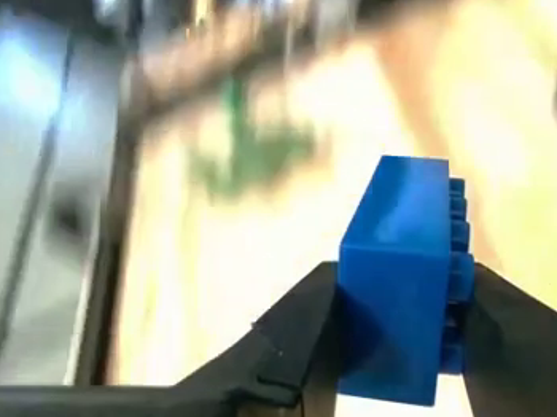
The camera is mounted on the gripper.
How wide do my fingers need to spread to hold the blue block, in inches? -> 0.9 inches
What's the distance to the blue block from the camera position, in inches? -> 3.6 inches
